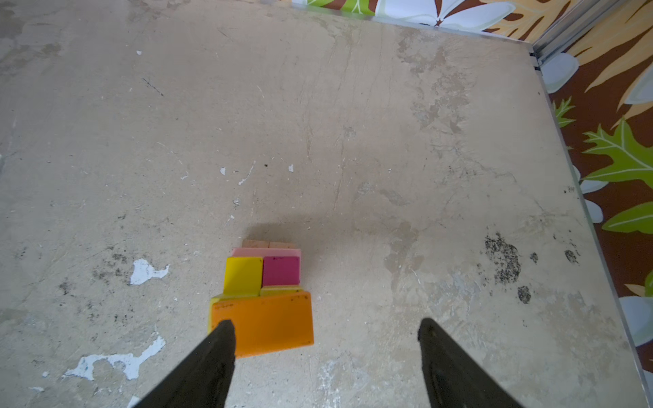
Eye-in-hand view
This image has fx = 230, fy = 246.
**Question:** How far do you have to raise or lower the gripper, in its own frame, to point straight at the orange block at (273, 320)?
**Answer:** Down by 3.5cm.

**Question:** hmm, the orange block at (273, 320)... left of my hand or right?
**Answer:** left

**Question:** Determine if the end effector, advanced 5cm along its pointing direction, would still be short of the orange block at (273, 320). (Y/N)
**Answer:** N.

